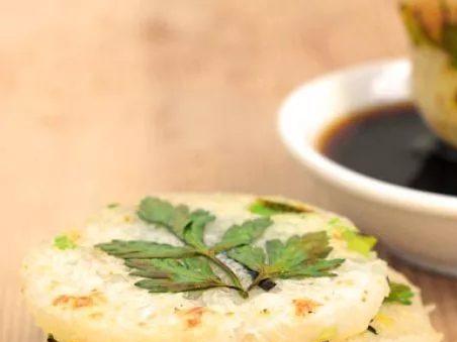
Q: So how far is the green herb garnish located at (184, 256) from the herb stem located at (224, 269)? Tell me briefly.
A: Just about 1.0cm.
